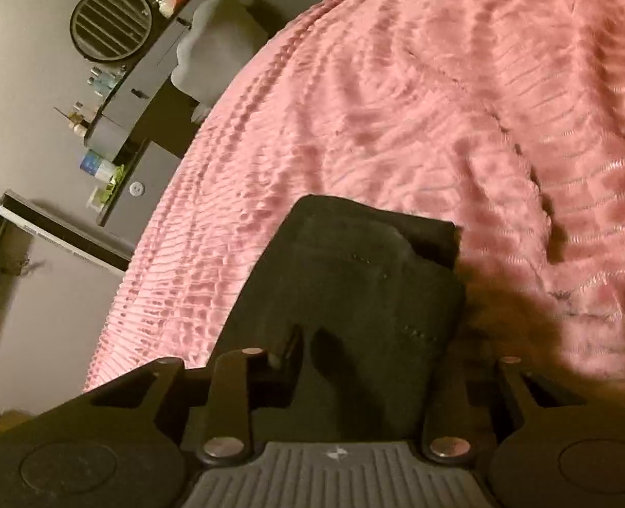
Pixel (364, 116) has a depth from the camera of twenty-seven centimetres.
Pixel (451, 88) has a depth from the camera of twenty centimetres.
Pixel (175, 210) has a depth from the camera of fifty-five centimetres.
Pixel (390, 173) has a depth from the camera of twenty-three centimetres.
Pixel (181, 262) has a depth from the camera of forty-four centimetres.
